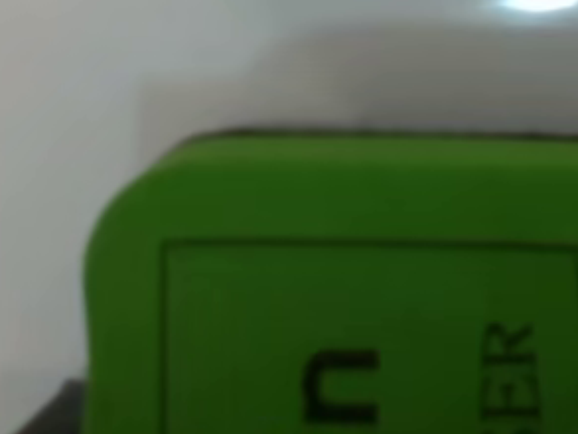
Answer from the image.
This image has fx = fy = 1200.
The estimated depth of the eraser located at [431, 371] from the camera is 3.8in.
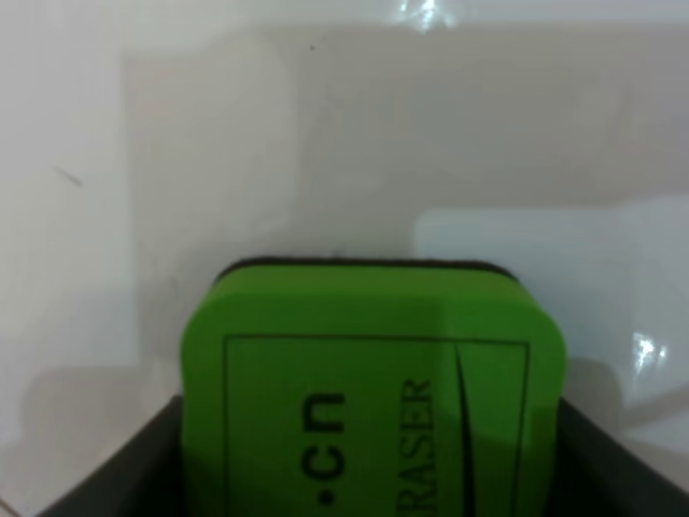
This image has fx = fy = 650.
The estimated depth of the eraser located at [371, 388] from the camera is 3.7in.
